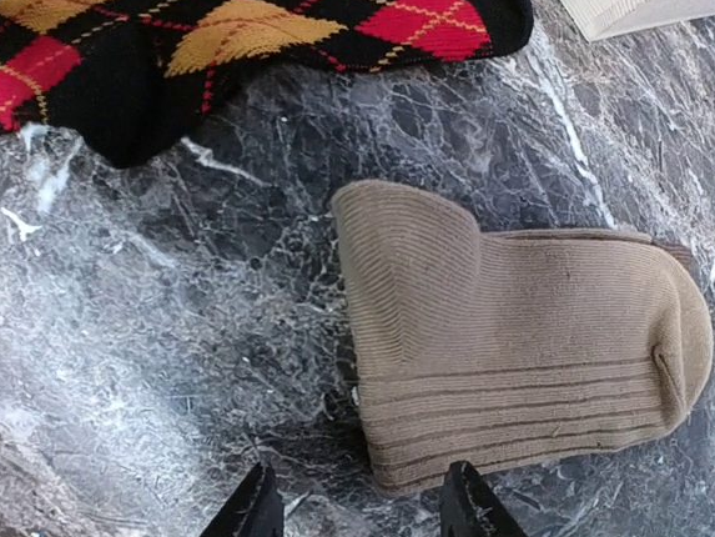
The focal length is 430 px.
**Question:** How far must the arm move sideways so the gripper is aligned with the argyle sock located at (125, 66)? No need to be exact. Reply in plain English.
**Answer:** To be in line with the argyle sock located at (125, 66), the fingertips should slide 7 centimetres to the left.

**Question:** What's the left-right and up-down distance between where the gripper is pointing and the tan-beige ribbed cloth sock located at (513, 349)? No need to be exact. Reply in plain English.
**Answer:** The lateral and vertical move bringing the gripper in line with the tan-beige ribbed cloth sock located at (513, 349) is 5 centimetres to the right and 1 centimetre up.

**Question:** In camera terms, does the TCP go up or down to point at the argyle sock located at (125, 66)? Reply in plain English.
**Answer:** In the gripper's camera frame, the direction toward the argyle sock located at (125, 66) is up.

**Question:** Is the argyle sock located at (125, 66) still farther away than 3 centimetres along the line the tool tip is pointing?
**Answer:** yes

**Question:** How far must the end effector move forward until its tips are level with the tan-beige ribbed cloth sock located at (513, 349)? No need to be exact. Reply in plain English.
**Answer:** In the gripper's forward direction, the gap from the tips to the tan-beige ribbed cloth sock located at (513, 349) measures 5 centimetres.

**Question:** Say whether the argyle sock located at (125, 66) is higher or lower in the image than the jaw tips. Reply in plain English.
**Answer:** The argyle sock located at (125, 66) is higher in the image.

